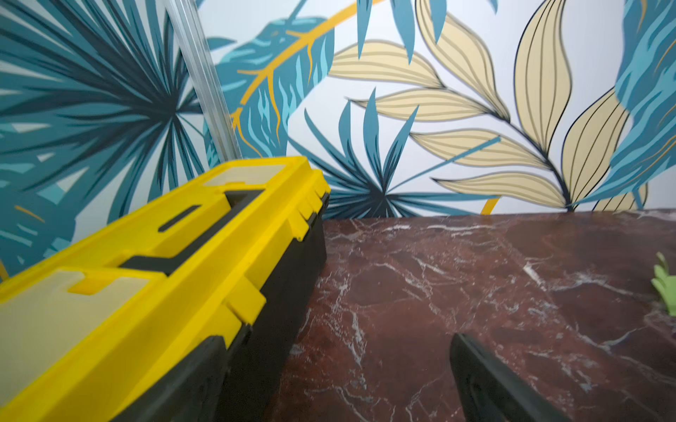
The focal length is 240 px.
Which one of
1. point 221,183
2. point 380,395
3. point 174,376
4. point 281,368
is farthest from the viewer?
point 221,183

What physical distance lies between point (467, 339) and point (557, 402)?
0.234m

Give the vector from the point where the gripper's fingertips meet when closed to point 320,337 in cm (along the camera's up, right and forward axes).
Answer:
(-10.1, -2.2, 20.7)

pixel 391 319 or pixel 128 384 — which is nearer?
pixel 128 384

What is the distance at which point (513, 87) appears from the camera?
385 mm

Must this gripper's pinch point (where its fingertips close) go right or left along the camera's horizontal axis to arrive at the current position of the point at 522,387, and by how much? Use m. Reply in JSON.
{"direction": "right", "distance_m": 0.050}

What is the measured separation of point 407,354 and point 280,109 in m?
0.430

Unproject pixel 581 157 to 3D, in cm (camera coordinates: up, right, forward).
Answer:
(8.6, 42.4, 41.1)

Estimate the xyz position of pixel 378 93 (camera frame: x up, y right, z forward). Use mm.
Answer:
(194, 73, 420)

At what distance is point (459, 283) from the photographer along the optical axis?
34.3 cm

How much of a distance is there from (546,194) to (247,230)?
53.1cm

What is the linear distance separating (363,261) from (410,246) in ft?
0.296

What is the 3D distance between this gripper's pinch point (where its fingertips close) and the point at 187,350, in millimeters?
95

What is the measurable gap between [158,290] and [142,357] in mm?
33

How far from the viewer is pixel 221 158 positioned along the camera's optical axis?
1.606 feet

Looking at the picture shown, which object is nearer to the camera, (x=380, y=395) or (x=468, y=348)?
(x=468, y=348)

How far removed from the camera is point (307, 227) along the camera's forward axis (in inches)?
10.68

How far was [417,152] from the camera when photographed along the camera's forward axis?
0.454 metres

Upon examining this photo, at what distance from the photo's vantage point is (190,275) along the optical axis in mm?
150

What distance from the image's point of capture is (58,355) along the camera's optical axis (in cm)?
11.3

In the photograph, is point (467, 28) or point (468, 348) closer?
point (468, 348)

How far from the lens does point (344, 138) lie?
465mm

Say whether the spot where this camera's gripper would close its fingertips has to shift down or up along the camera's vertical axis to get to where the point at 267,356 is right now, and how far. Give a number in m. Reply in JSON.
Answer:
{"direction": "down", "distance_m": 0.083}

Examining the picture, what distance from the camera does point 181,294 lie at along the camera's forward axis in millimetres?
143

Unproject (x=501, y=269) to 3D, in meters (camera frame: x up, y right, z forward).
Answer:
(-0.084, 0.246, 0.354)

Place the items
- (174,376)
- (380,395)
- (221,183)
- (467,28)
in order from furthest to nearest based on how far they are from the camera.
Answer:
(467,28), (221,183), (380,395), (174,376)

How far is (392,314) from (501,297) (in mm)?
147
